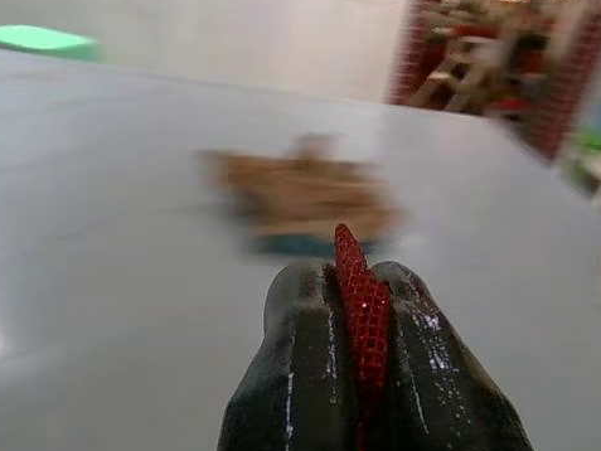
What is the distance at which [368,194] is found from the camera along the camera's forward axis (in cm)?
40.0

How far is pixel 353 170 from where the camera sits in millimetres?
453

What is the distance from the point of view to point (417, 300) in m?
0.073

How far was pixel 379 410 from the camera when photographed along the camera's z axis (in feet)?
0.208

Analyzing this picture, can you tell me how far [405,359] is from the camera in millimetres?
63

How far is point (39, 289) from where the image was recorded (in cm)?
28.3

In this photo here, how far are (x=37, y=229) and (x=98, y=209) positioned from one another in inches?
1.84

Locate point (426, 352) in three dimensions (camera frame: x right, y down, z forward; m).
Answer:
(0.016, 0.016, 0.064)

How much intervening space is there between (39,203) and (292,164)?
7.52 inches

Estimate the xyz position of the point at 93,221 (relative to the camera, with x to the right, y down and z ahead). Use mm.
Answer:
(-142, -3, 357)

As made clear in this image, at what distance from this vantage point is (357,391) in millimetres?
63

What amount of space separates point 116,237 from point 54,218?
0.048 m

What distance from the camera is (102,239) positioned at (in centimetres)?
33.7

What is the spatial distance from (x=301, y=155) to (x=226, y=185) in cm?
7.8

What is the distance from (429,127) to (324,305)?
806 mm

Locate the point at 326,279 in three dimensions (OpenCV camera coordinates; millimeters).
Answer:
(4, 8, 80)

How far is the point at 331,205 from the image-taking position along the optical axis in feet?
1.300
